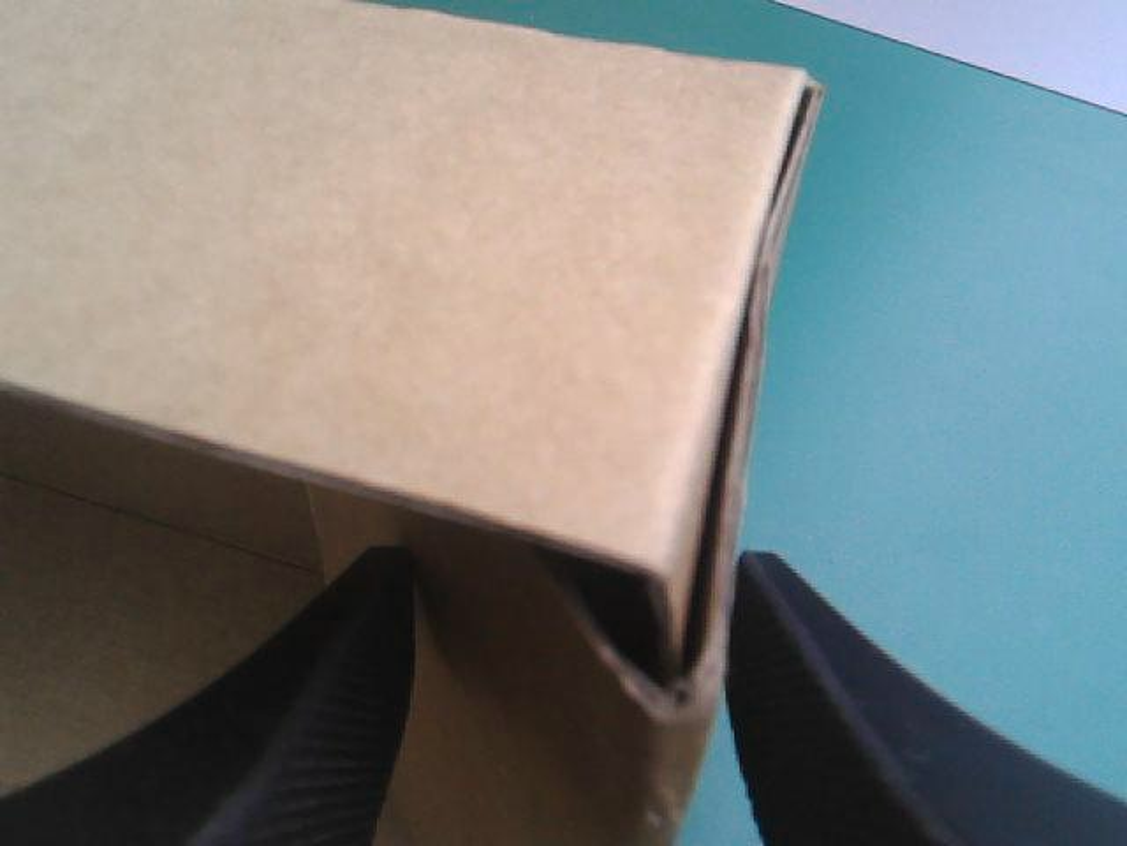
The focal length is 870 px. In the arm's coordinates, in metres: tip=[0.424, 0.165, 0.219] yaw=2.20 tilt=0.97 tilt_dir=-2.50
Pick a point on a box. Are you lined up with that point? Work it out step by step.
Box: at (361, 274)
Going straight down, the gripper lands at: (571, 611)
Error right in the picture ≈ -0.024 m
Error up in the picture ≈ 0.023 m
Picture right, in the arm's axes = (cos(yaw), sin(yaw)) = (cos(2.20), sin(2.20)) = (-0.589, 0.808)
Picture up, in the arm's axes = (-sin(yaw), cos(yaw)) = (-0.808, -0.589)
Move = error right · picture right + error up · picture up = -0.024 · (-0.589, 0.808) + 0.023 · (-0.808, -0.589) = (-0.004, -0.033) m
Goal = tip + move = (0.424, 0.165) + (-0.004, -0.033) = (0.420, 0.132) m
Distance to move = √((-0.004)² + (-0.033)²) = 0.033 m
Lined up (within 0.02 m)? 0.033 ≥ 0.02, so no
